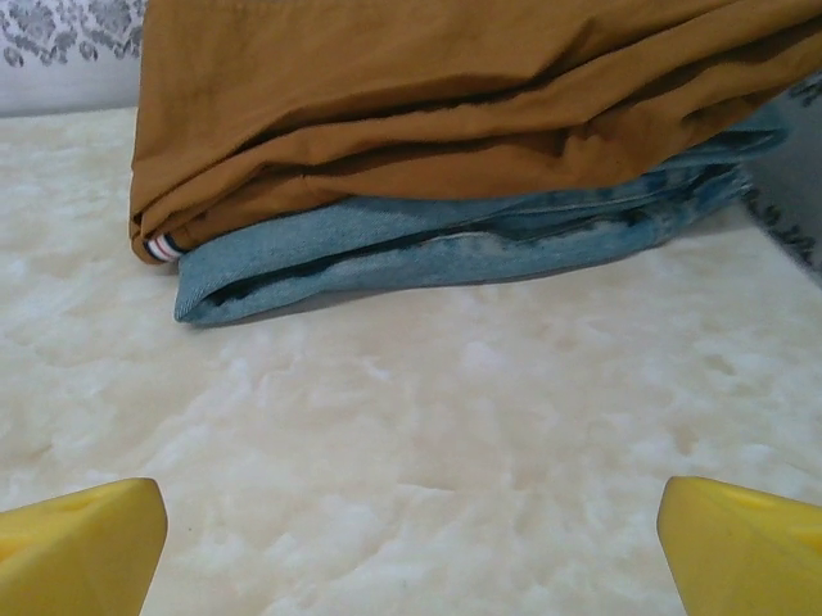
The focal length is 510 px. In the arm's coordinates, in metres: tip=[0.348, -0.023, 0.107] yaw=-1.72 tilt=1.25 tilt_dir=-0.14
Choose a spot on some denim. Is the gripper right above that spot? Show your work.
Denim: pixel (463, 244)
Where the gripper would land: below the image
Gap right in the image ≈ 0.024 m
Gap up in the image ≈ 0.172 m
Image right, in the arm's axes = (cos(yaw), sin(yaw)) = (cos(-1.72), sin(-1.72)) = (-0.149, -0.989)
Image up, in the arm's axes = (-sin(yaw), cos(yaw)) = (0.989, -0.149)
Move = gap right × image right + gap up × image up = 0.024 × (-0.149, -0.989) + 0.172 × (0.989, -0.149) = (0.167, -0.049) m
New position = tip + move = (0.348, -0.023) + (0.167, -0.049) = (0.515, -0.072) m
Distance to move = √(0.167² + (-0.049)²) = 0.174 m
Lined up (within 0.02 m)? 0.174 ≥ 0.02, so no
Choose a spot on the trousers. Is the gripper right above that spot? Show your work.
Trousers: pixel (437, 104)
Where the gripper would land: below the image
Gap right in the image ≈ 0.013 m
Gap up in the image ≈ 0.211 m
Image right, in the arm's axes = (cos(yaw), sin(yaw)) = (cos(-1.72), sin(-1.72)) = (-0.149, -0.989)
Image up, in the arm's axes = (-sin(yaw), cos(yaw)) = (0.989, -0.149)
Move = gap right × image right + gap up × image up = 0.013 × (-0.149, -0.989) + 0.211 × (0.989, -0.149) = (0.207, -0.044) m
New position = tip + move = (0.348, -0.023) + (0.207, -0.044) = (0.555, -0.067) m
Distance to move = √(0.207² + (-0.044)²) = 0.212 m
Lined up (within 0.02 m)? 0.212 ≥ 0.02, so no
